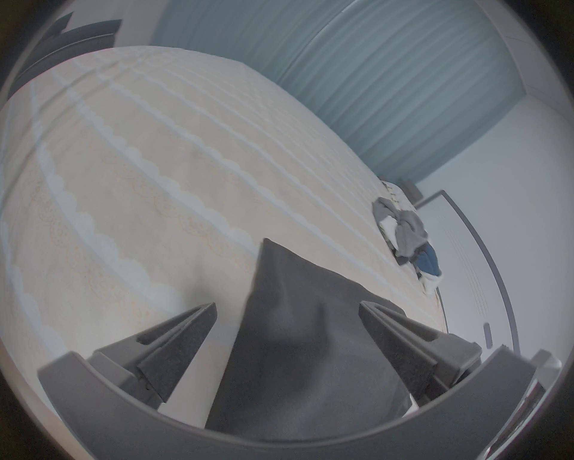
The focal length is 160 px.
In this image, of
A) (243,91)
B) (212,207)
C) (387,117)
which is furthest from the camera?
(387,117)

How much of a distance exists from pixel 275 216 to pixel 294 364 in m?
0.149

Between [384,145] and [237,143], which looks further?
[384,145]

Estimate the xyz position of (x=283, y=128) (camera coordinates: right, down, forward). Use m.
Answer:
(-0.008, -0.261, 0.353)

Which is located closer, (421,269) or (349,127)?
(421,269)

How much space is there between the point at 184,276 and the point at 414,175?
199.7cm

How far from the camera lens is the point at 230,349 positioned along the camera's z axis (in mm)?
88

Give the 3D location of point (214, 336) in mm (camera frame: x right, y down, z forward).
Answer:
(-49, 72, 87)

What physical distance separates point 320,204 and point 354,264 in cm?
11.6

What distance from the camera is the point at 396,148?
117.3cm

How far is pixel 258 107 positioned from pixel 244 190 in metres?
0.331

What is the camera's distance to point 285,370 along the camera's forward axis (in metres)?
0.090

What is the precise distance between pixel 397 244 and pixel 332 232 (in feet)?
0.934

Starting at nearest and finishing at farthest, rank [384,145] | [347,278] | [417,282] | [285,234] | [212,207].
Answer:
[212,207], [285,234], [347,278], [417,282], [384,145]

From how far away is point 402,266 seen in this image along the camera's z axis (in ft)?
1.427

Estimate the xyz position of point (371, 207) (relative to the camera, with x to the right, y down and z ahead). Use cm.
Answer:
(28.7, -7.7, 48.1)

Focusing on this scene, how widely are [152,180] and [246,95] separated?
0.417 meters

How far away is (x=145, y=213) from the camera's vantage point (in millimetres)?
94

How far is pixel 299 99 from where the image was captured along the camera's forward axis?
3.486 ft

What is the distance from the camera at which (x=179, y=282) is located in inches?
3.61

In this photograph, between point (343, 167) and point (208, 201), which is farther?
point (343, 167)

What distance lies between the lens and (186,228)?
0.113 metres

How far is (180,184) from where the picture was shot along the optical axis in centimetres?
12.4
